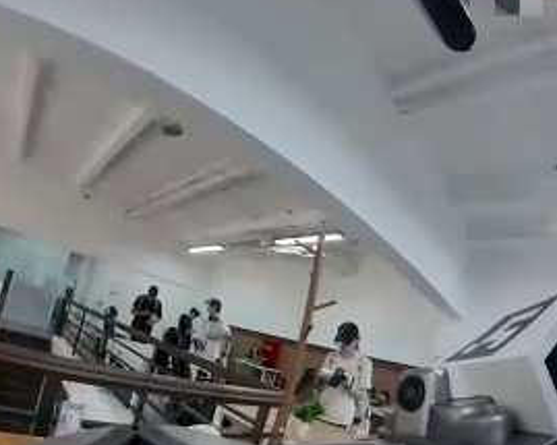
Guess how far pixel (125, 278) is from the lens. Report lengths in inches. about 203.4in
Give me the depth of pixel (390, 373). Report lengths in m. about 4.009m
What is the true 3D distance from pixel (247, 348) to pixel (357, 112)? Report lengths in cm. about 446.2cm
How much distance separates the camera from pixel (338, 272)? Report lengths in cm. about 502.7cm
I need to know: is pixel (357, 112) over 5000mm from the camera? no
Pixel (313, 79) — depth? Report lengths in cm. about 182.0cm
